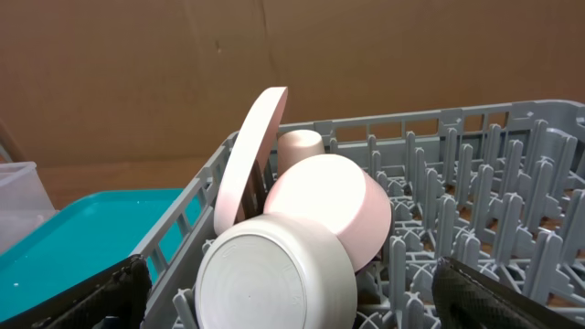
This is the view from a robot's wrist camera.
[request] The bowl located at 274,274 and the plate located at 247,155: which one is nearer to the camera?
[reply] bowl
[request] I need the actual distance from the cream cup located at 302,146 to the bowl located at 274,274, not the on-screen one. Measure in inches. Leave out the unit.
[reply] 7.8
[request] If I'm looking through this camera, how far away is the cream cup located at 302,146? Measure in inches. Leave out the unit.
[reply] 14.1
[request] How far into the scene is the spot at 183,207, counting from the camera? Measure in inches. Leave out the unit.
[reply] 12.4
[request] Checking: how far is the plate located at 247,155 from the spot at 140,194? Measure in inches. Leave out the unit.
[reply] 14.5
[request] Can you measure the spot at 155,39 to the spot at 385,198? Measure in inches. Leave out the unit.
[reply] 21.8
